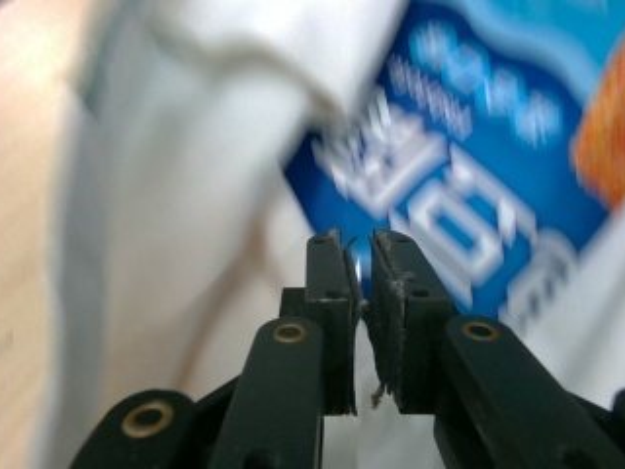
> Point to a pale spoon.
I can't see the pale spoon here.
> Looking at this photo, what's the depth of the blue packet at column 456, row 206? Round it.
15 cm
